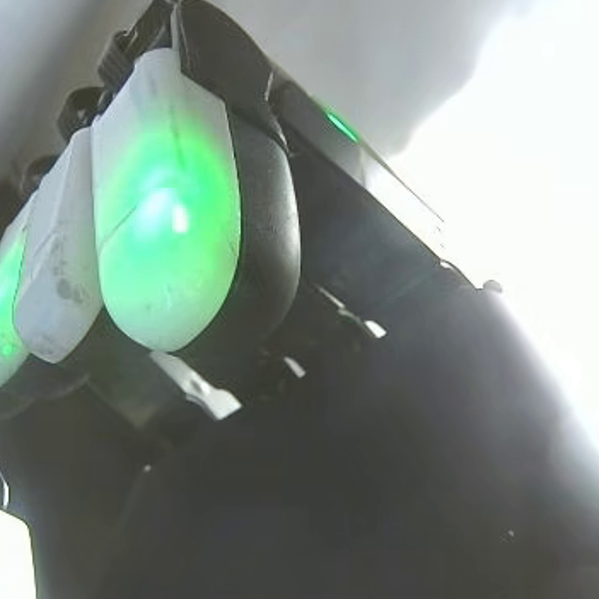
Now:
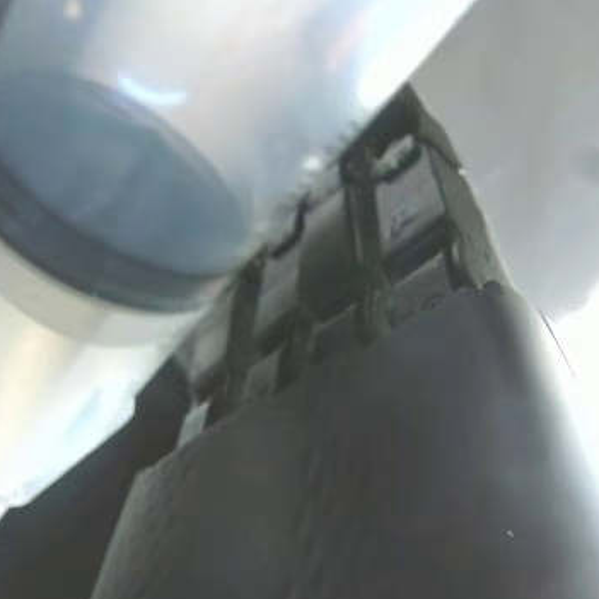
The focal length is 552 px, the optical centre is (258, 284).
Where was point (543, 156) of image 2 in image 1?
out of view
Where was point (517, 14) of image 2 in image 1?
out of view
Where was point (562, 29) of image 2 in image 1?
out of view
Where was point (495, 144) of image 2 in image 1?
out of view
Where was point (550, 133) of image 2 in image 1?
out of view
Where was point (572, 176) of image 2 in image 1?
out of view
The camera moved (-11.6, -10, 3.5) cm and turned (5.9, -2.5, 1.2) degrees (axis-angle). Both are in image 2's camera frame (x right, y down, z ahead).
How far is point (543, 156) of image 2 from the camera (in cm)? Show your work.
In image 1: out of view, so can't triangulate
Depth ≈ 41.3 cm
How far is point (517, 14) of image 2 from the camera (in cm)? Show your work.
In image 1: out of view, so can't triangulate
Depth ≈ 37.6 cm
